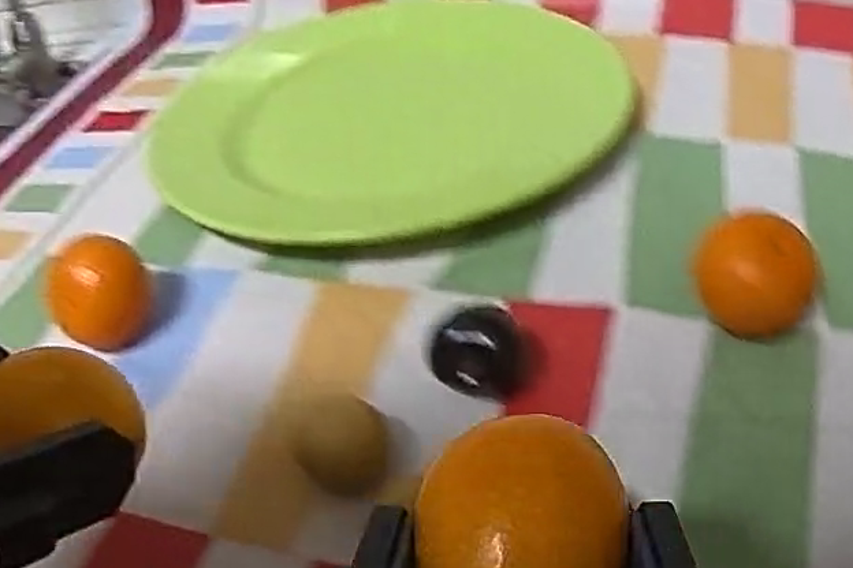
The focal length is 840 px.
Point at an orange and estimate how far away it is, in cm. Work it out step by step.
Location: (520, 507)
Edges: (416, 539), (625, 539)
Size in the image = 625 - 416 = 209 px
Physical size: about 2.7 cm
Distance from the camera = focal length * physical size / size in the image = 840 * 2.7 / 209 = 10.9 cm
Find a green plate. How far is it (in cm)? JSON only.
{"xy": [406, 118], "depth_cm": 37.5}
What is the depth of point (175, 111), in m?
0.376
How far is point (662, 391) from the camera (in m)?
0.251
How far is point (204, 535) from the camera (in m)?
0.219
